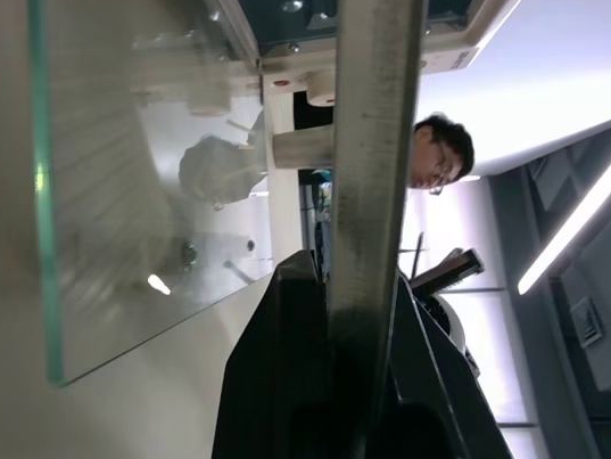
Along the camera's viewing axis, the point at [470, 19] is 30.9 centimetres out.
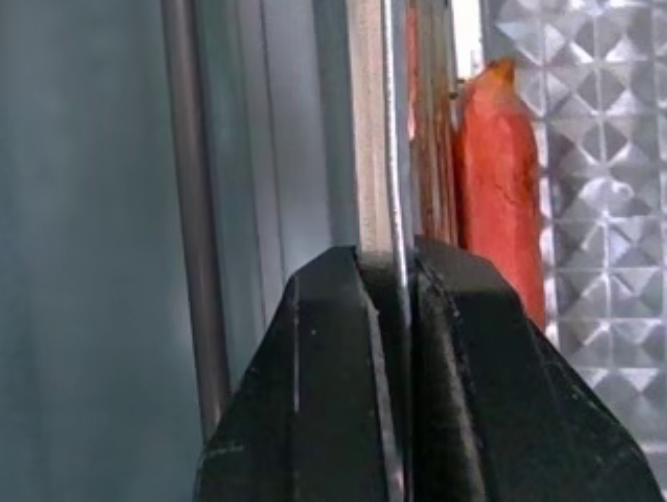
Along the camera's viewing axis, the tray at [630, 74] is 27.4 centimetres out.
